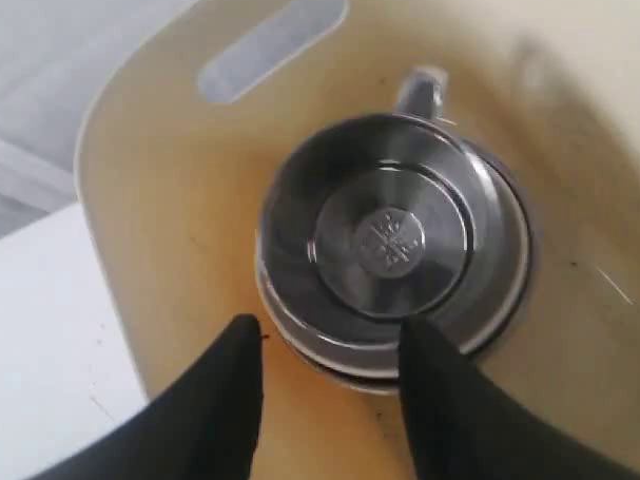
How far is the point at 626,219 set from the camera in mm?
224

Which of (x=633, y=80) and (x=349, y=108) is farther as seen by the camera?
(x=349, y=108)

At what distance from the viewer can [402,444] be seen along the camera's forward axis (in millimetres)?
265

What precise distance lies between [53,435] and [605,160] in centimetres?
34.2

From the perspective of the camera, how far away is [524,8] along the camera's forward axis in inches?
7.31

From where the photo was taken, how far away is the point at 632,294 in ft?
0.805

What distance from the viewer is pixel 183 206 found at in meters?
0.229

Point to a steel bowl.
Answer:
[499, 302]

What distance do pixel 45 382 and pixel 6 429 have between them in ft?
0.125

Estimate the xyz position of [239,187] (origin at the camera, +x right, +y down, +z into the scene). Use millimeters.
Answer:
(-41, -27, 263)

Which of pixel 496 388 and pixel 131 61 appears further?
pixel 131 61

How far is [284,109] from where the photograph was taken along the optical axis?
249 mm

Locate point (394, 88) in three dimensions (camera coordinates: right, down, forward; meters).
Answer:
(0.039, -0.079, 0.266)

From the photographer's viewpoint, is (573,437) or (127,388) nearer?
(573,437)

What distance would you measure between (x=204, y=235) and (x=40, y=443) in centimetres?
20.2

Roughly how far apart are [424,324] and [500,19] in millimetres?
144

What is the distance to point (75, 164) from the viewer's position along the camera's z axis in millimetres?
188

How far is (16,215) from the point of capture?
47.1 centimetres
